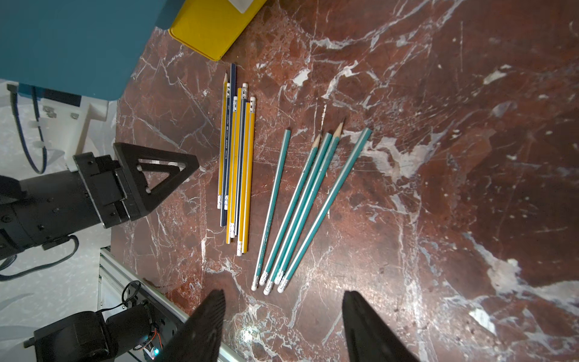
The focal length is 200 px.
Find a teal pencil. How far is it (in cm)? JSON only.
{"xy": [366, 132], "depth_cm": 18.3}
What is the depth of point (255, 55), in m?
0.266
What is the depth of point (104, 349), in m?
0.316
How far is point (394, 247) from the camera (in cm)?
17.6
